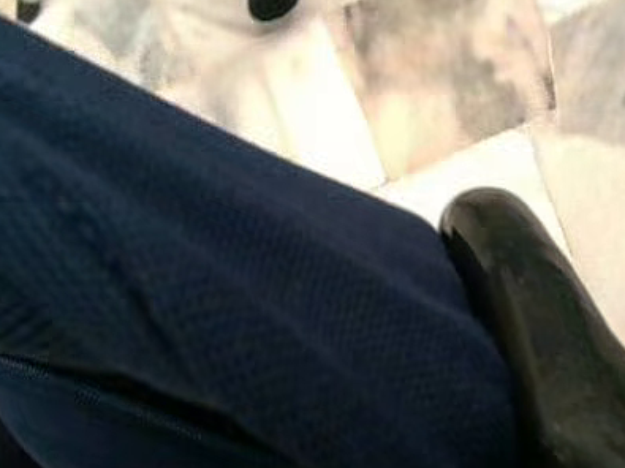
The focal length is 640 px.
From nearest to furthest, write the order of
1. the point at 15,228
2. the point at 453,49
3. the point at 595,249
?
1. the point at 15,228
2. the point at 595,249
3. the point at 453,49

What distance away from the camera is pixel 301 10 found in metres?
1.009

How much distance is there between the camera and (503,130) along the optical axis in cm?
91.6

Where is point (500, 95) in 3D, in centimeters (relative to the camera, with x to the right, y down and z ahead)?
(27.9, -20.3, 94.2)

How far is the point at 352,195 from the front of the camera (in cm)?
9.5

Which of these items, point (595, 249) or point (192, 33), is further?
point (192, 33)

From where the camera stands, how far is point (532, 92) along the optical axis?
0.944 m

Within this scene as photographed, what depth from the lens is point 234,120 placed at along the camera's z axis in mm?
926

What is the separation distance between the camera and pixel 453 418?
0.059 metres

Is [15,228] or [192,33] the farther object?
[192,33]

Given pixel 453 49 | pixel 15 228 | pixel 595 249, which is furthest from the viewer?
pixel 453 49

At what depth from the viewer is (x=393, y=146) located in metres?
0.905

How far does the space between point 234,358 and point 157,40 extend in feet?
3.256

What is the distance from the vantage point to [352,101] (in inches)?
36.92

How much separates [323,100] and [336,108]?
0.90 inches

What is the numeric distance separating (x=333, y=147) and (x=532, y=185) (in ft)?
0.926

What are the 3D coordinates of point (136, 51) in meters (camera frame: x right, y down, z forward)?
(-0.256, -0.268, 0.979)

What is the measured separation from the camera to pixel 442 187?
0.878 m

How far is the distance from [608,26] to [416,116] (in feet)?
1.173

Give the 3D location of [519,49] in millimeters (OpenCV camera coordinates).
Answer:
(318, -281, 977)

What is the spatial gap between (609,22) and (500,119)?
26.7 cm

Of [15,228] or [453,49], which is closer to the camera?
[15,228]

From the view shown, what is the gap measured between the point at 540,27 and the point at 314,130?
15.76 inches
